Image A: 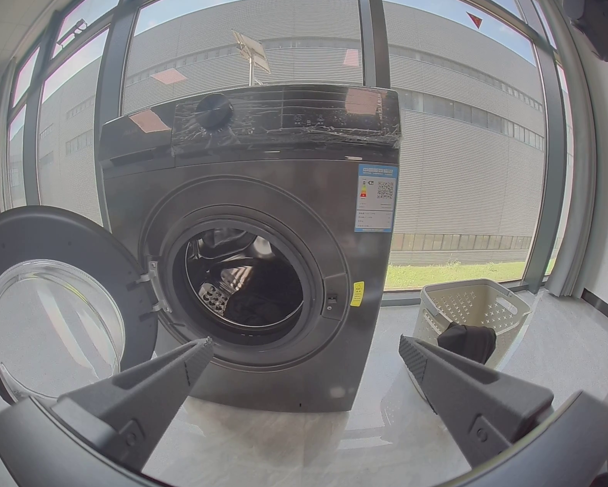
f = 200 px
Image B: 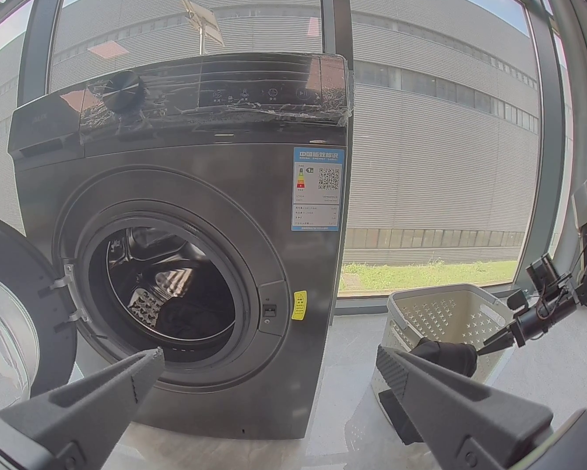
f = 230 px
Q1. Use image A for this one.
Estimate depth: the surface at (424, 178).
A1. About 86.0 centimeters from the camera.

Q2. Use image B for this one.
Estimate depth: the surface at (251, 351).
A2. The camera is 37.8 centimeters from the surface at (251, 351).

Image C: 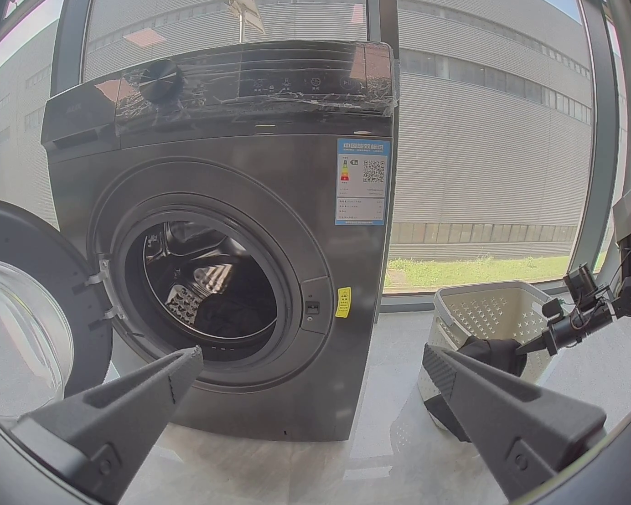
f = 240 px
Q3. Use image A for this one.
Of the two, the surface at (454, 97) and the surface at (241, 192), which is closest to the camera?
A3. The surface at (241, 192) is closest.

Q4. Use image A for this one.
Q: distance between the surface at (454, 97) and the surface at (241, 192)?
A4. 113.6 centimeters or so.

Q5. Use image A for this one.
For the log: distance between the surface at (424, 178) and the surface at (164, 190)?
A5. Estimated: 102.9 centimeters.

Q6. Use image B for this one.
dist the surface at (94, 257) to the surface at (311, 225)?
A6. Roughly 37.4 centimeters in a straight line.

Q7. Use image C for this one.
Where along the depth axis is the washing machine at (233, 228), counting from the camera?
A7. 31.4 centimeters, roughly.

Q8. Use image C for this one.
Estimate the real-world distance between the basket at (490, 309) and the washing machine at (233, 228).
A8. About 79.9 centimeters, straight-line.

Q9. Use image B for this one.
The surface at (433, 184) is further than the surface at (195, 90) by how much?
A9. 71.5 centimeters farther.

